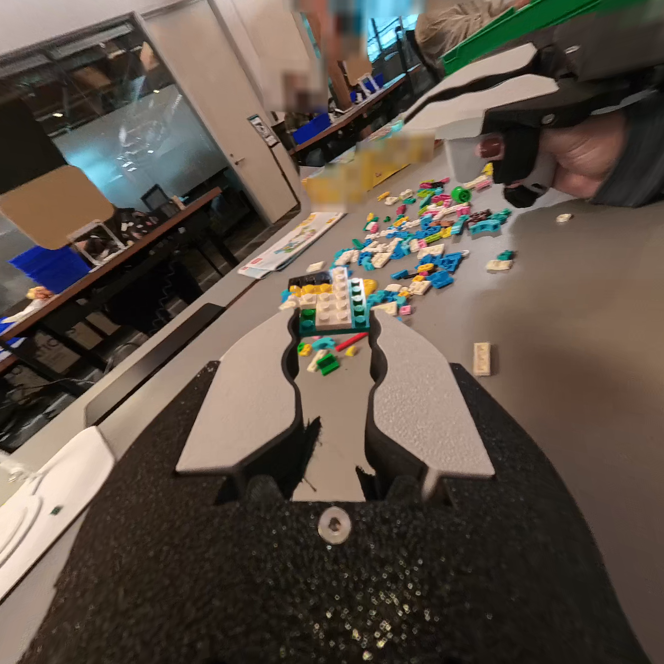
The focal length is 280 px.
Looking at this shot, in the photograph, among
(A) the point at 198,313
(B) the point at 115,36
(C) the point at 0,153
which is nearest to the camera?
(A) the point at 198,313

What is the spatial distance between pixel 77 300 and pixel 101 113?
2843mm

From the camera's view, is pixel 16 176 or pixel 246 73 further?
pixel 246 73

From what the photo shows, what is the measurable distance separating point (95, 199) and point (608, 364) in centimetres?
178.9

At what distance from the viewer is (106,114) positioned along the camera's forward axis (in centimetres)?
289.3

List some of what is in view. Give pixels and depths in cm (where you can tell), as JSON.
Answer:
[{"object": "tan plate", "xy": [482, 358], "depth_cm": 17.6}, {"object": "folded booklet", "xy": [291, 244]}, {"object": "partly built lego model", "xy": [334, 303], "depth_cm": 13.5}, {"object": "grey table", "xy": [556, 413], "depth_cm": 14.0}]

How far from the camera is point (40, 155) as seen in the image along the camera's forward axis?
111.0 centimetres

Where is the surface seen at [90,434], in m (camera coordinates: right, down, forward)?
(-0.312, 0.132, 0.361)

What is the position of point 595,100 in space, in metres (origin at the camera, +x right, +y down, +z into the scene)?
(0.152, -0.134, 0.161)

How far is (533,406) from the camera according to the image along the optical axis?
0.147 metres

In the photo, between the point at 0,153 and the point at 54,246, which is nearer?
the point at 0,153

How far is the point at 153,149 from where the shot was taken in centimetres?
319.4

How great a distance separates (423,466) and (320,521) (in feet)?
0.087

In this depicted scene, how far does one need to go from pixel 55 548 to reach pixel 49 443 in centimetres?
24.7

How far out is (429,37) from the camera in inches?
63.50

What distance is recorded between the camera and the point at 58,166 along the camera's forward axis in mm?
1167

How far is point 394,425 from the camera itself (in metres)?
0.072

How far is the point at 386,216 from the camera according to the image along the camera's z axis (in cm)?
43.1
